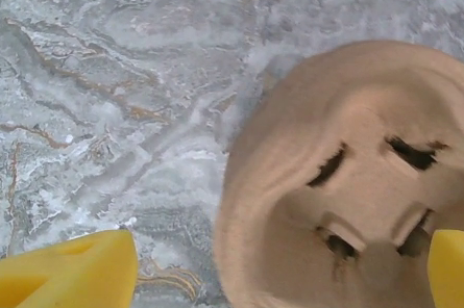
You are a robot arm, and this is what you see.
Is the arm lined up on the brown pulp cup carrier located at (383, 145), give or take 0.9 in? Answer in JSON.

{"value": false}

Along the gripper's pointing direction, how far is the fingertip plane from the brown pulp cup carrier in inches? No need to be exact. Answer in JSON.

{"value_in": 3}

